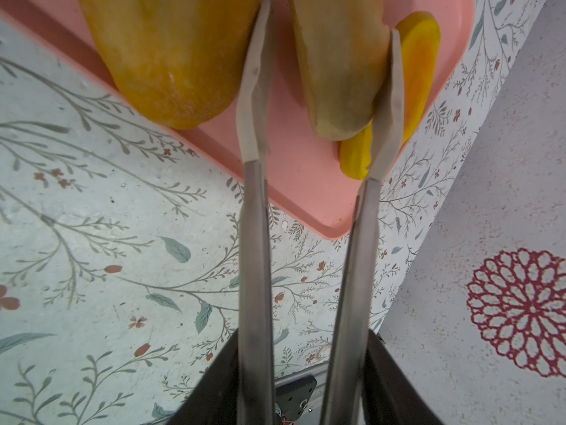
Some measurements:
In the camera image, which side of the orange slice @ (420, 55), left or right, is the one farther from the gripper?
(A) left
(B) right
(B)
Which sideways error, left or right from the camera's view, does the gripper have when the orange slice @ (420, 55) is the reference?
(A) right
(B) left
(B)
